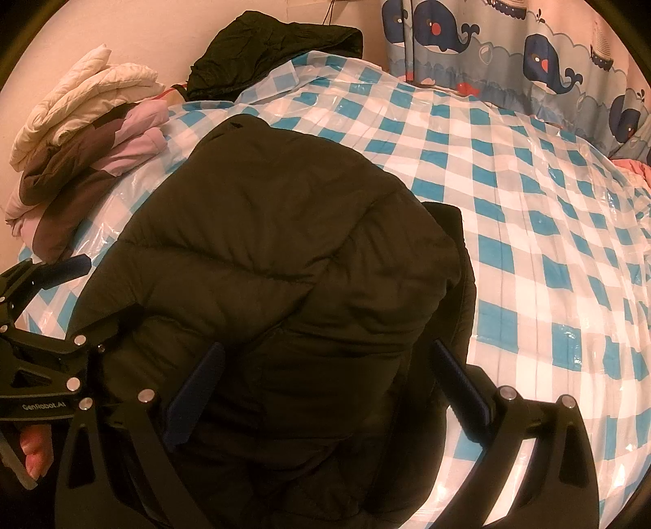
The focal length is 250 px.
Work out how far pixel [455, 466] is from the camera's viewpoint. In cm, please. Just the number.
14.3
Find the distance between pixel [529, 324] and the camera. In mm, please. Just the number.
206
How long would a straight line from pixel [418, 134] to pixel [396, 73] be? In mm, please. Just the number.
504
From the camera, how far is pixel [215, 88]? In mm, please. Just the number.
555
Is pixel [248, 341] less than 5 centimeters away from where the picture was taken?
nope
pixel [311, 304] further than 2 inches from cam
yep
